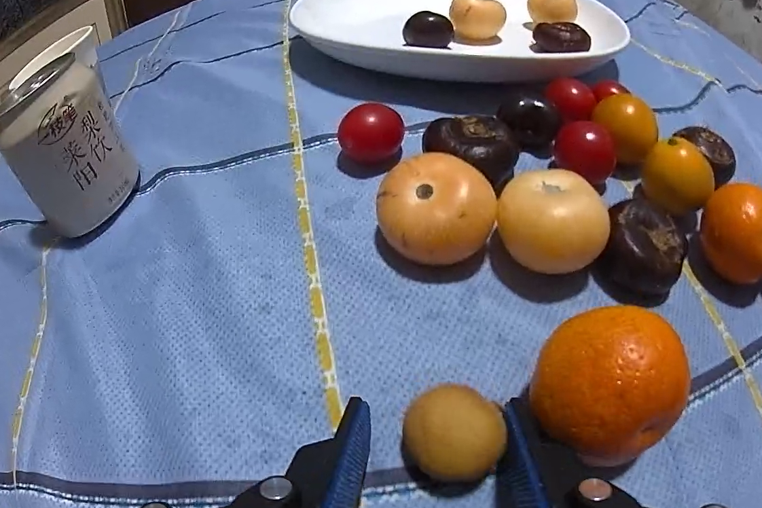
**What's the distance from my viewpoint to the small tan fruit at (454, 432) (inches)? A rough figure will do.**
4 in

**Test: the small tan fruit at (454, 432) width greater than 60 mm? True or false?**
false

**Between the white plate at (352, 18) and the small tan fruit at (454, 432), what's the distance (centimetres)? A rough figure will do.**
34 cm

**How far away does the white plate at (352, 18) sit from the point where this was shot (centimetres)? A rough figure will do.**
28 cm

